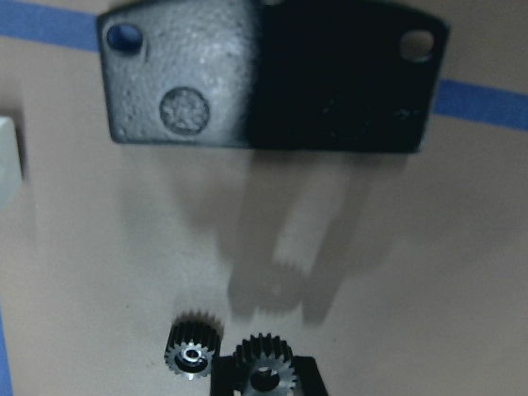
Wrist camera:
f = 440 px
small dark bearing gear (x, y):
(262, 373)
flat black plate (x, y):
(264, 81)
